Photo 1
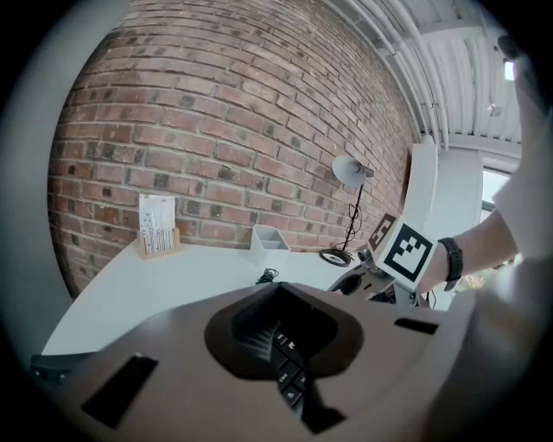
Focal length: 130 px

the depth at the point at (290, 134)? 39.5 centimeters
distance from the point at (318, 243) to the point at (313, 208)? 18.3 centimeters
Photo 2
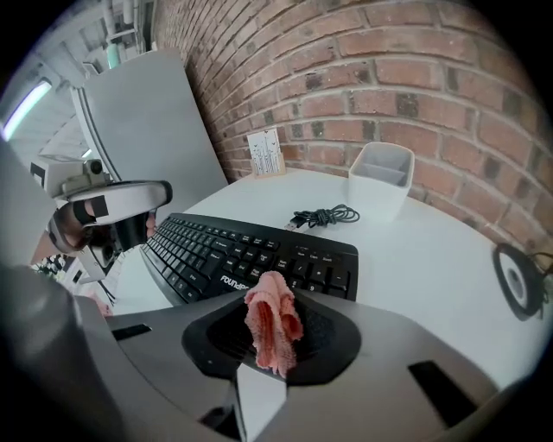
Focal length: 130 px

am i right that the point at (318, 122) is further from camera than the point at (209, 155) No
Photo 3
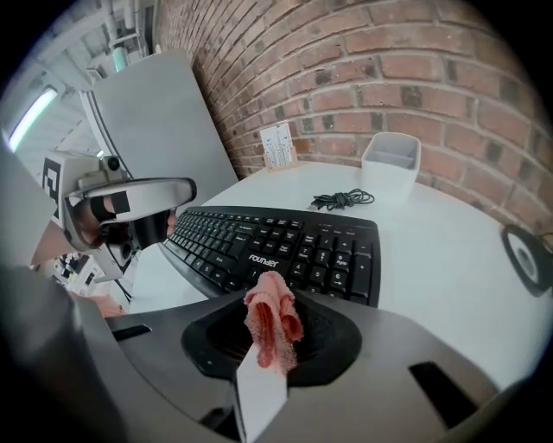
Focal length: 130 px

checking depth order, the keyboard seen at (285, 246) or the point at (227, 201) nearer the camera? The keyboard seen at (285, 246)
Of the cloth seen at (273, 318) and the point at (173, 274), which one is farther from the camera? The point at (173, 274)
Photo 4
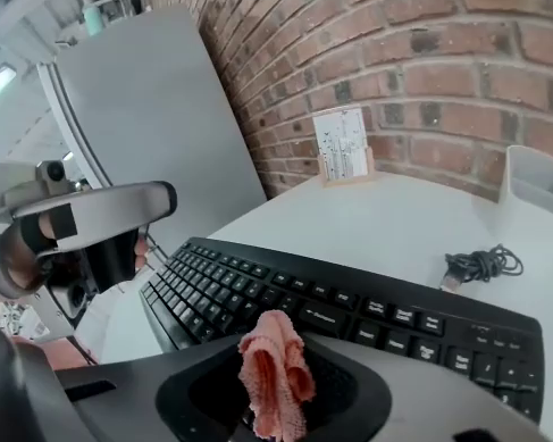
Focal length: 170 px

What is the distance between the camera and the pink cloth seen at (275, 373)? 6.3 centimeters
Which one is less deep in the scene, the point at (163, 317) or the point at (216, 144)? The point at (163, 317)
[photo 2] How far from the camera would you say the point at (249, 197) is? 31.3 centimeters
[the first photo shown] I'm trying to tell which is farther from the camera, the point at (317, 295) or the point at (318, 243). The point at (318, 243)
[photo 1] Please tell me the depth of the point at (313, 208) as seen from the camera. 52.6 centimeters
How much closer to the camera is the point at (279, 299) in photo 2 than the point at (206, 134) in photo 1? 20.8 centimeters
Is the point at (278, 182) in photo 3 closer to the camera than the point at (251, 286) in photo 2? No
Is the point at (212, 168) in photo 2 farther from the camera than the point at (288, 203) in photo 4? Yes
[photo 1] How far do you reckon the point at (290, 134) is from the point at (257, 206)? 27.1 centimeters
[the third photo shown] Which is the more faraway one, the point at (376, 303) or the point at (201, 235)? The point at (201, 235)
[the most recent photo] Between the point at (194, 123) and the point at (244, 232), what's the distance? 49.2 centimeters
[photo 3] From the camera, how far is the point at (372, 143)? 18.9 centimeters
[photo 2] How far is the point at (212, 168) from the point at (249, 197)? 51.1 centimeters
